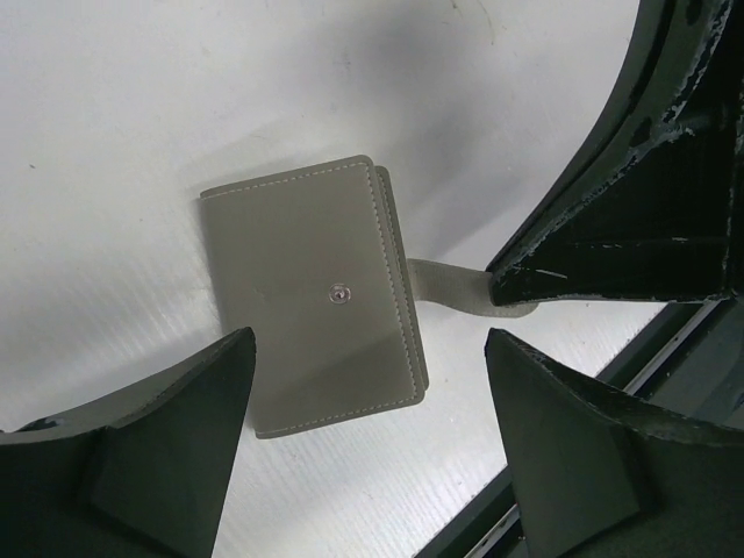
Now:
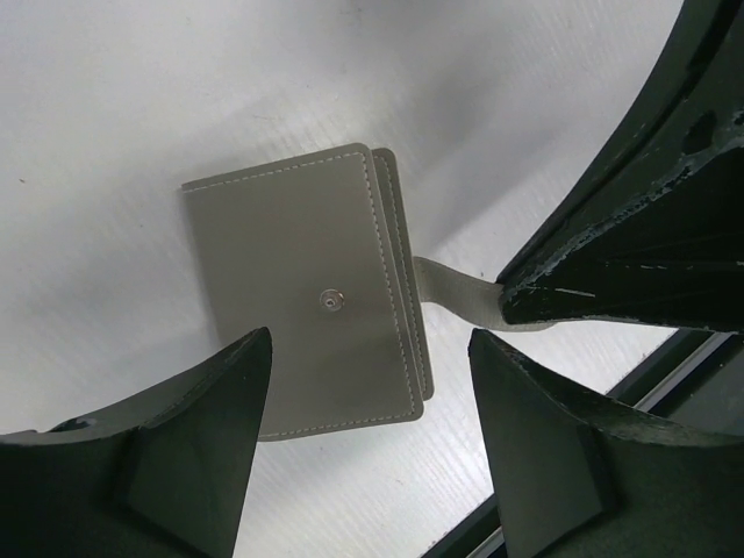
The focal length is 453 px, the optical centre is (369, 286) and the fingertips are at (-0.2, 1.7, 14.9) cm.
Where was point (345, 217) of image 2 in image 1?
[350, 218]
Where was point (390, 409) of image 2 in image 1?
[394, 395]
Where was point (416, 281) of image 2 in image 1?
[410, 281]
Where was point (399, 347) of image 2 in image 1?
[401, 334]
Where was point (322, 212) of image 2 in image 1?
[330, 212]
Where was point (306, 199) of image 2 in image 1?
[315, 200]
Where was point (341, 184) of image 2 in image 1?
[347, 190]
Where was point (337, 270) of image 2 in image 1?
[344, 266]
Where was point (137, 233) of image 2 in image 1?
[154, 234]
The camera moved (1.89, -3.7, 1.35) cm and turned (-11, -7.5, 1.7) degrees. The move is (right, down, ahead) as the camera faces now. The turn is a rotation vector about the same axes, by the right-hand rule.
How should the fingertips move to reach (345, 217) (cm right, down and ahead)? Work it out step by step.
Match in image 1: (350, 218)
Lens distortion: small
With the camera's turn undone = (350, 218) rotated by (11, 7.5, -1.7) degrees = (407, 125)
Shift in y = 125 - 217 = -92 px
Pixels from centre = 125 - 286 = -161 px
Depth = (focal length * move down - pixels from centre * move ahead) / shift = (453 * (-3.7) - (-161) * 1.35) / (-92) = (-1676.1 - (-217.35)) / (-92) = -1458.75 / (-92) = 15.9 cm
Right of the camera = (x - centre x) * depth / focal length = (345 - 369) * 15.9 / 453 = -0.8 cm
Down from the camera = (y - centre y) * depth / focal length = (217 - 286) * 15.9 / 453 = -2.4 cm
From the fingertips = (right, down, depth) - fingertips = (-0.8, -2.4, 15.9) - (-0.2, 1.7, 14.9) = (-0.6, -4.1, 1.0) cm
Between the fingers? no
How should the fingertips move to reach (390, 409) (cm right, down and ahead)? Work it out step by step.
Match in image 1: (394, 395)
Lens distortion: small
With the camera's turn undone = (394, 395) rotated by (11, 7.5, -1.7) degrees = (455, 305)
Shift in y = 305 - 409 = -104 px
Pixels from centre = 305 - 286 = 19 px
Depth = (focal length * move down - pixels from centre * move ahead) / shift = (453 * (-3.7) - 19 * 1.35) / (-104) = (-1676.1 - 25.65) / (-104) = -1701.75 / (-104) = 16.4 cm
Right of the camera = (x - centre x) * depth / focal length = (390 - 369) * 16.4 / 453 = 0.8 cm
Down from the camera = (y - centre y) * depth / focal length = (409 - 286) * 16.4 / 453 = 4.5 cm
From the fingertips = (right, down, depth) - fingertips = (0.8, 4.5, 16.4) - (-0.2, 1.7, 14.9) = (1.0, 2.8, 1.5) cm
Between the fingers? no
